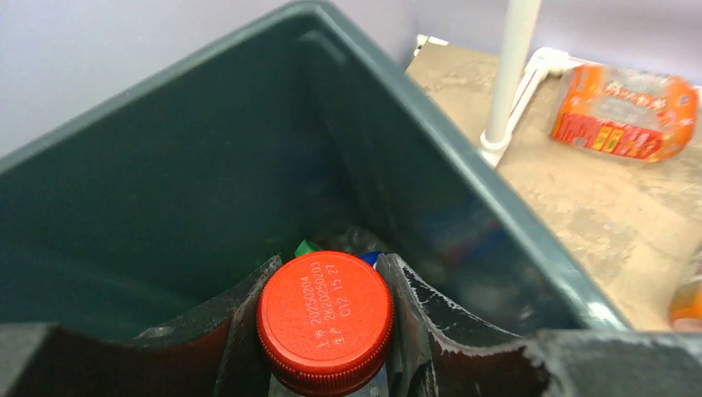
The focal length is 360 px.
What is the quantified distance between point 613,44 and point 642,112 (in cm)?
12.5

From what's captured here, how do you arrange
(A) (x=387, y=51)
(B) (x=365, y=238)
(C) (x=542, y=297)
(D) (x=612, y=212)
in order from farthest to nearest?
(A) (x=387, y=51) → (D) (x=612, y=212) → (B) (x=365, y=238) → (C) (x=542, y=297)

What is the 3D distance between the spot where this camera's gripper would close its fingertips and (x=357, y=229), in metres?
0.228

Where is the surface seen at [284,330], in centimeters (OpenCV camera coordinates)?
(-1.9, 3.5, 9.5)

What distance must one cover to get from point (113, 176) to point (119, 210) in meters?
0.032

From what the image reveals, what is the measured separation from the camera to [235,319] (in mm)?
82

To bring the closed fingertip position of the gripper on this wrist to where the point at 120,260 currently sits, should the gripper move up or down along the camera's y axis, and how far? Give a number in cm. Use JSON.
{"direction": "down", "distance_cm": 2.4}

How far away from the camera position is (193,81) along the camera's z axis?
0.203m

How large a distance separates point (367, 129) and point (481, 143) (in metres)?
0.306

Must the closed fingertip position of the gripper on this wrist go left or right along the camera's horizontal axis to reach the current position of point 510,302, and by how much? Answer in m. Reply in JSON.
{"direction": "right", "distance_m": 0.071}

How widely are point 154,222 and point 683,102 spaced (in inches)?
22.35

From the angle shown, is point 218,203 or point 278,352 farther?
point 218,203

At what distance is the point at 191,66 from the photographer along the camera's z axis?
0.648ft

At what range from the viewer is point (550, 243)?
110 millimetres

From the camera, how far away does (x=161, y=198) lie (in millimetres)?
256

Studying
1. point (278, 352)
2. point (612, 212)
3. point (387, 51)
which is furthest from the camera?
point (387, 51)

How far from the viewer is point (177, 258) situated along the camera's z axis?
31.0cm

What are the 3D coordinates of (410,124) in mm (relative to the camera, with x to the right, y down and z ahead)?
(23, -32, 152)

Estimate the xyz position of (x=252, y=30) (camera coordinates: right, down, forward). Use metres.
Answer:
(-0.058, -0.095, 0.199)

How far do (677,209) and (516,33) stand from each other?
12.11 inches

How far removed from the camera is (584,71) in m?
0.456

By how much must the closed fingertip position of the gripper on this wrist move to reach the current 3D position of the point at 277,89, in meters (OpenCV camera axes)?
(-0.044, -0.097, 0.085)

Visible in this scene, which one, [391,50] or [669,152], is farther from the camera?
[391,50]

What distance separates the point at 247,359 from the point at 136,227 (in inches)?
8.74

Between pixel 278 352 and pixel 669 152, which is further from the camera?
pixel 669 152

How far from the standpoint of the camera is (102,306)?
0.891 ft

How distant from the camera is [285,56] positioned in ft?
0.710
